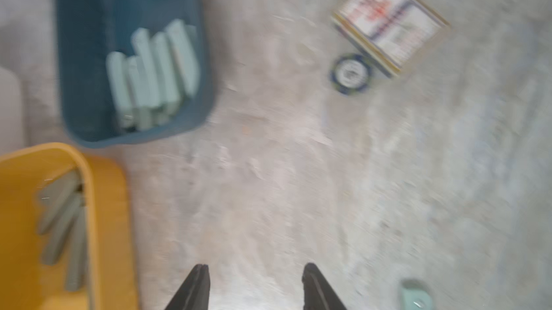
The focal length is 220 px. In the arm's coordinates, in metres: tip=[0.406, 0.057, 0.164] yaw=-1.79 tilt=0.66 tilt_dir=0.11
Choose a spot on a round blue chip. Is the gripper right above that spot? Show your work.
Round blue chip: at (349, 74)
Where the gripper would land: (290, 217)
Gap right in the image ≈ 0.065 m
Gap up in the image ≈ 0.140 m
Image right, in the arm's axes = (cos(yaw), sin(yaw)) = (cos(-1.79), sin(-1.79)) = (-0.217, -0.976)
Image up, in the arm's axes = (-sin(yaw), cos(yaw)) = (0.976, -0.217)
Move = gap right · image right + gap up · image up = 0.065 · (-0.217, -0.976) + 0.140 · (0.976, -0.217) = (0.123, -0.094) m
Goal = tip + move = (0.406, 0.057) + (0.123, -0.094) = (0.529, -0.037) m
Length of the move = √(0.123² + (-0.094)²) = 0.155 m
Lined up (within 0.02 m)? 0.155 ≥ 0.02, so no
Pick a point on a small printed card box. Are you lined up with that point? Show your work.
Small printed card box: at (389, 22)
Where the gripper would land: (290, 217)
Gap right in the image ≈ 0.102 m
Gap up in the image ≈ 0.181 m
Image right, in the arm's axes = (cos(yaw), sin(yaw)) = (cos(-1.79), sin(-1.79)) = (-0.217, -0.976)
Image up, in the arm's axes = (-sin(yaw), cos(yaw)) = (0.976, -0.217)
Move = gap right · image right + gap up · image up = 0.102 · (-0.217, -0.976) + 0.181 · (0.976, -0.217) = (0.155, -0.139) m
Goal = tip + move = (0.406, 0.057) + (0.155, -0.139) = (0.561, -0.082) m
Length of the move = √(0.155² + (-0.139)²) = 0.208 m
Lined up (within 0.02 m)? 0.208 ≥ 0.02, so no
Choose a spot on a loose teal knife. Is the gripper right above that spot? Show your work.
Loose teal knife: at (416, 302)
Where the gripper would land: (290, 217)
Gap right in the image ≈ 0.113 m
Gap up in the image ≈ -0.066 m
Image right, in the arm's axes = (cos(yaw), sin(yaw)) = (cos(-1.79), sin(-1.79)) = (-0.217, -0.976)
Image up, in the arm's axes = (-sin(yaw), cos(yaw)) = (0.976, -0.217)
Move = gap right · image right + gap up · image up = 0.113 · (-0.217, -0.976) + (-0.066) · (0.976, -0.217) = (-0.089, -0.096) m
Goal = tip + move = (0.406, 0.057) + (-0.089, -0.096) = (0.317, -0.039) m
Length of the move = √((-0.089)² + (-0.096)²) = 0.131 m
Lined up (within 0.02 m)? 0.131 ≥ 0.02, so no
